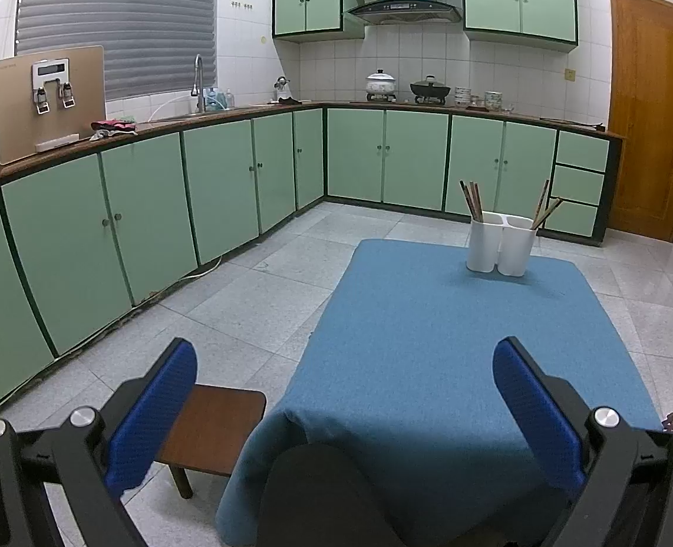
- Of the spot at column 250, row 99 and the spot at column 546, row 221, which is a longer way from the camera?
- the spot at column 250, row 99
- What's the range from the camera to the spot at column 520, row 442, in cm?
- 39 centimetres
- How far away does the spot at column 224, row 73 sit from the point where this was shot, in cm?
- 218 centimetres
- Could you estimate how far the spot at column 481, row 17 is from the camera, in cm?
- 178 centimetres
- Is the spot at column 333, row 312 more than 30 centimetres from where the picture was taken? Answer yes or no.
- yes
- Please tell me the depth of the spot at column 250, row 204 as seen from the camera. [cm]
- 199 centimetres
